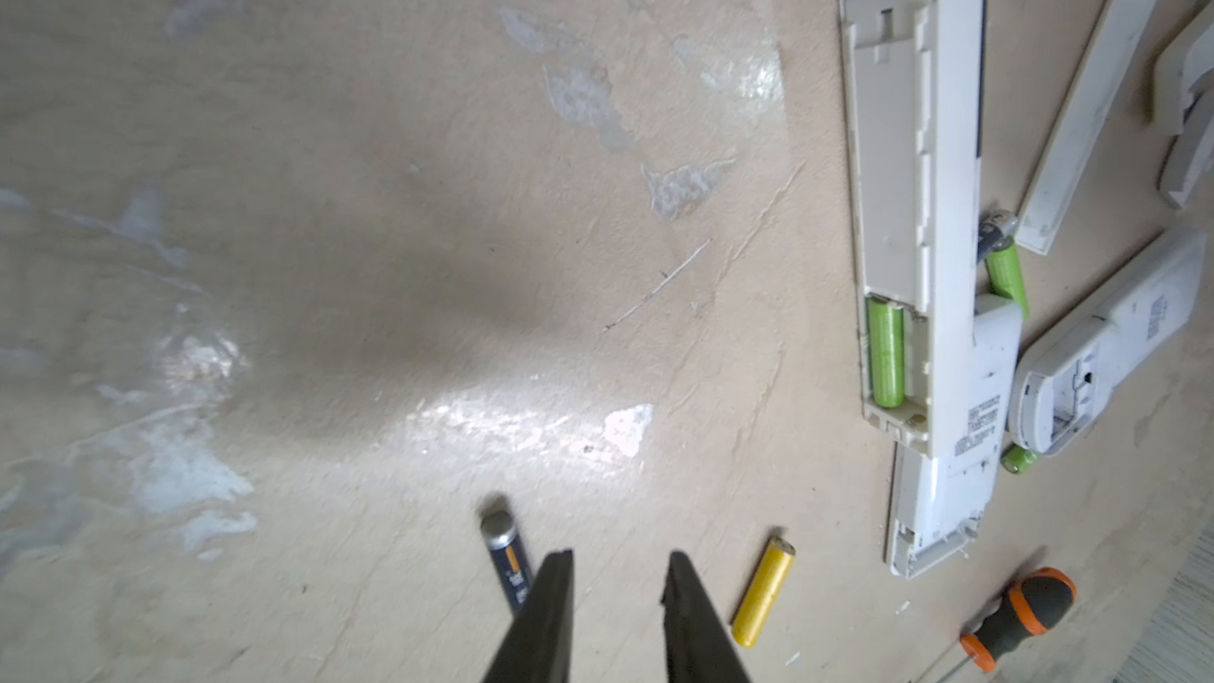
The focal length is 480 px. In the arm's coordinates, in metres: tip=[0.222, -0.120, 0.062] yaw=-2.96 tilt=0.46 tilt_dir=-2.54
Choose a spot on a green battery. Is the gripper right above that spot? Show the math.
Green battery: pixel (881, 314)
Where the gripper would land: (538, 446)
Offset right in the picture ≈ 0.123 m
Offset up in the picture ≈ 0.026 m
Picture right, in the arm's axes = (cos(yaw), sin(yaw)) = (cos(-2.96), sin(-2.96)) = (-0.984, -0.181)
Picture up, in the arm's axes = (-sin(yaw), cos(yaw)) = (0.181, -0.984)
Move = offset right × picture right + offset up × picture up = 0.123 × (-0.984, -0.181) + 0.026 × (0.181, -0.984) = (-0.116, -0.048) m
Target = tip + move = (0.222, -0.120) + (-0.116, -0.048) = (0.106, -0.168) m
Distance to move = √((-0.116)² + (-0.048)²) = 0.126 m
Lined up (within 0.02 m)? 0.126 ≥ 0.02, so no
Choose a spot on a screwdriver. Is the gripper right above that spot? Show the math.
Screwdriver: pixel (1037, 600)
Where the gripper would land: (538, 446)
Offset right in the picture ≈ 0.308 m
Offset up in the picture ≈ -0.171 m
Picture right, in the arm's axes = (cos(yaw), sin(yaw)) = (cos(-2.96), sin(-2.96)) = (-0.984, -0.181)
Picture up, in the arm's axes = (-sin(yaw), cos(yaw)) = (0.181, -0.984)
Move = offset right × picture right + offset up × picture up = 0.308 × (-0.984, -0.181) + (-0.171) × (0.181, -0.984) = (-0.334, 0.113) m
Target = tip + move = (0.222, -0.120) + (-0.334, 0.113) = (-0.112, -0.007) m
Distance to move = √((-0.334)² + 0.113²) = 0.353 m
Lined up (within 0.02 m)? 0.353 ≥ 0.02, so no
